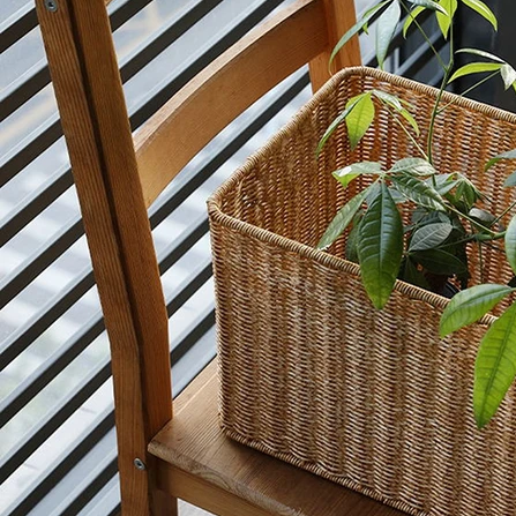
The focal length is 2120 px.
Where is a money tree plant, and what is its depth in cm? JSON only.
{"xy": [484, 217], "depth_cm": 158.1}
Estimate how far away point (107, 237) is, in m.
1.568
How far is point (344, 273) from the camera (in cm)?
150.0
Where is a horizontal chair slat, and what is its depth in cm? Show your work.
Position in the image: (226, 90)
Edge pixels: (139, 171), (321, 5)
Span in pixels = √((321 − 139)² + (171 − 5)²) = 246 px
Physical span ≈ 19.7 cm
Depth = focal length × physical span / span in pixels = 2120 × 19.7 / 246 = 169.8 cm
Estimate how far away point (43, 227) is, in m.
1.900
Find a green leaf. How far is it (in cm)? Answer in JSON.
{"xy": [498, 363], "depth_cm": 141.0}
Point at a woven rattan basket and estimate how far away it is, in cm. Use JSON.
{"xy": [424, 380], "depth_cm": 152.2}
